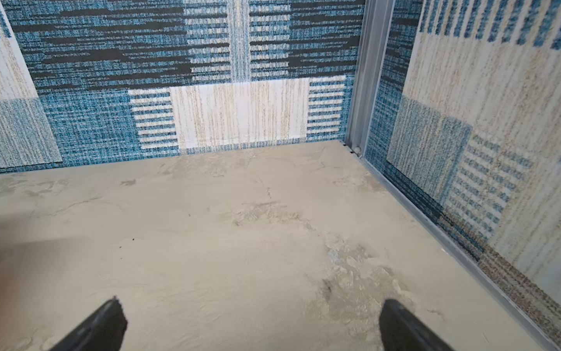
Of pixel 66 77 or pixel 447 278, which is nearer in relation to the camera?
pixel 447 278

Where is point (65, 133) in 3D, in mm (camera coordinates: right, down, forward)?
(-384, -70, 426)

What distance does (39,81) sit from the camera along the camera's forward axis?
0.381 m

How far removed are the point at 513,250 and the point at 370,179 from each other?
0.168m

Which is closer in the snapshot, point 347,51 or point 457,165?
point 457,165

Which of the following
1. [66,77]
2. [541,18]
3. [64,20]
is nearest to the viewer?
[541,18]

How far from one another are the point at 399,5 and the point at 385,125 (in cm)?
17.8

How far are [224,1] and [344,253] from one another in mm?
386

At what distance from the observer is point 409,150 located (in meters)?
0.445

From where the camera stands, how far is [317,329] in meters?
0.225

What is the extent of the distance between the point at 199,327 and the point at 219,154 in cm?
29.0

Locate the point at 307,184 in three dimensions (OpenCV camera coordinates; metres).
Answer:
(0.038, 0.012, 0.400)

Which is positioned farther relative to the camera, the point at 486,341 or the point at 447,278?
the point at 447,278

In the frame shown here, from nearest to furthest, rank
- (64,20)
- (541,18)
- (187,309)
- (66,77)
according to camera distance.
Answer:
(187,309) < (541,18) < (64,20) < (66,77)

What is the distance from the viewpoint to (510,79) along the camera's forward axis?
289mm

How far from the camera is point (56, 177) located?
385 millimetres

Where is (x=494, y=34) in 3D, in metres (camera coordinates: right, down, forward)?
(0.222, -0.139, 0.297)

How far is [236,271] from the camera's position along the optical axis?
26.6 cm

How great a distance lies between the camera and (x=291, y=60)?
471mm

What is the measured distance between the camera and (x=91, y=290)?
233mm

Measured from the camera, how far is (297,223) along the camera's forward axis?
0.330 meters

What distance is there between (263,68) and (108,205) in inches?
12.80

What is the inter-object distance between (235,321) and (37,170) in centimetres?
42.9
